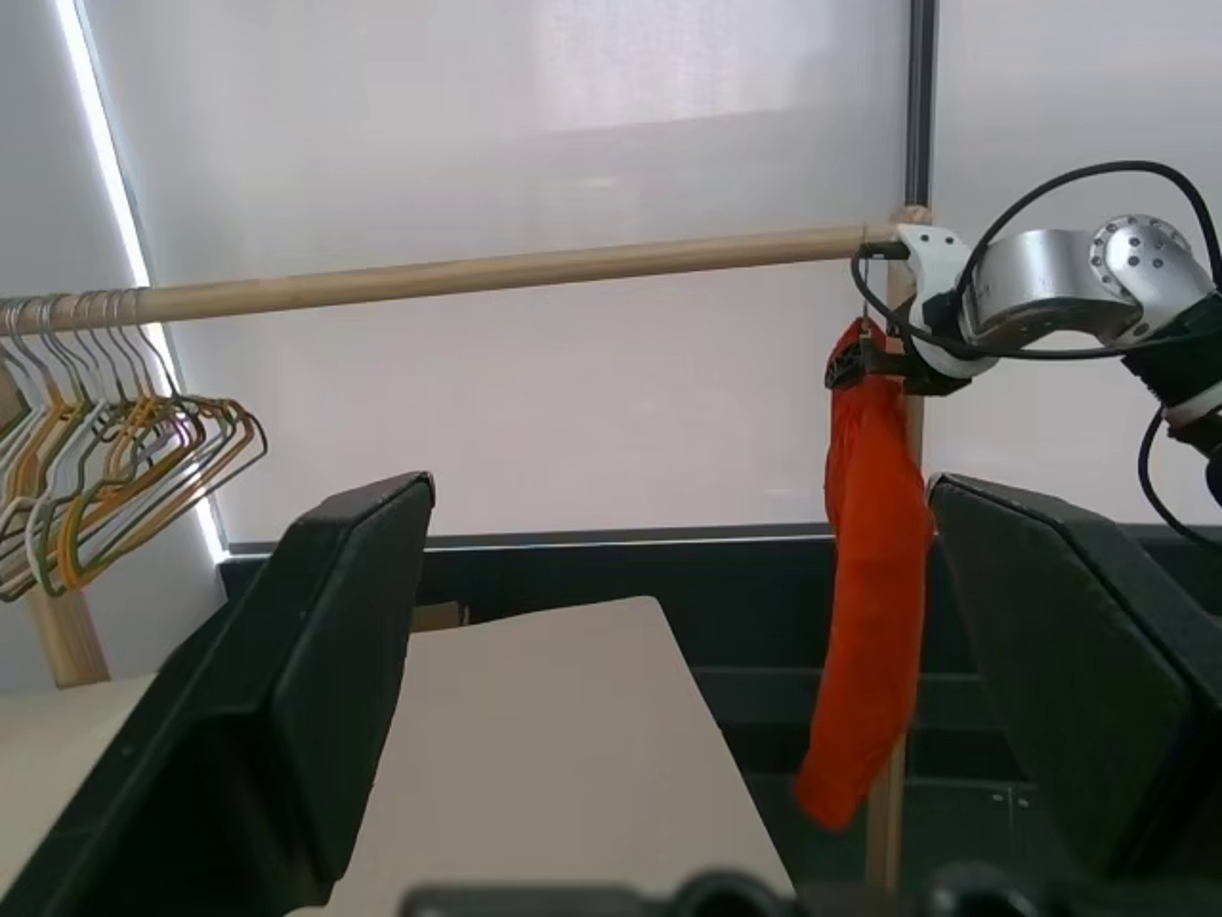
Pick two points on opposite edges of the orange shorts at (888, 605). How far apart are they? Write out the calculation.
True size ~ 7.2 cm
Edge pixels: (834, 600), (925, 609)
Apparent size = sqrt((925 - 834)**2 + (609 - 600)**2) = 91 px
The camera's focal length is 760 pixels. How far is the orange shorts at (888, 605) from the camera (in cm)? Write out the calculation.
Depth = focal length * true size / apparent size = 760 * 7.2 / 91 = 60.1 cm
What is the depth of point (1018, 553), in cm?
8.6
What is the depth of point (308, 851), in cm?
7.1
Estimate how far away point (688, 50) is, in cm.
107.7
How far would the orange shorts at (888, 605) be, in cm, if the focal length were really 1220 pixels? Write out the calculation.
Depth = focal length * true size / apparent size = 1220 * 7.2 / 91 = 96.5 cm
